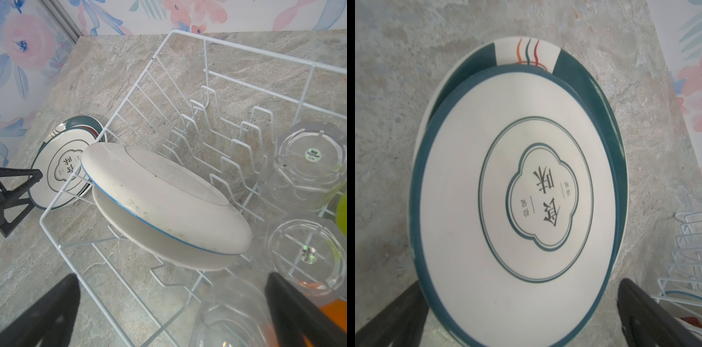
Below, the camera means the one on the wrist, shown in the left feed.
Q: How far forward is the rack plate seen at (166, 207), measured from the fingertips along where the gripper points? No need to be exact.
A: 0.05 m
